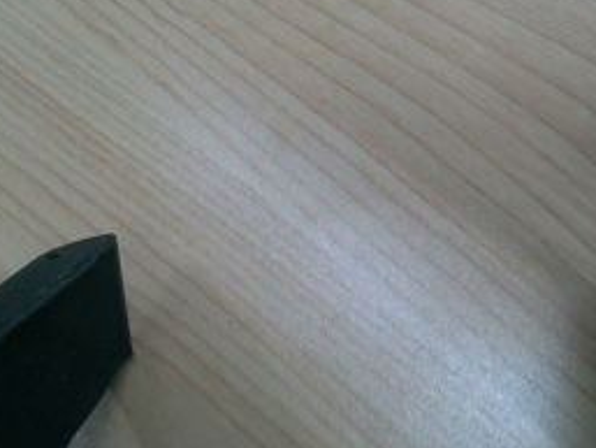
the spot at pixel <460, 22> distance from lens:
132 mm
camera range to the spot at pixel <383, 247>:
104 mm
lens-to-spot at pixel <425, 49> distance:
128 mm
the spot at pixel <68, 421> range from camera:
70 mm
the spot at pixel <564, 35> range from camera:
128 mm
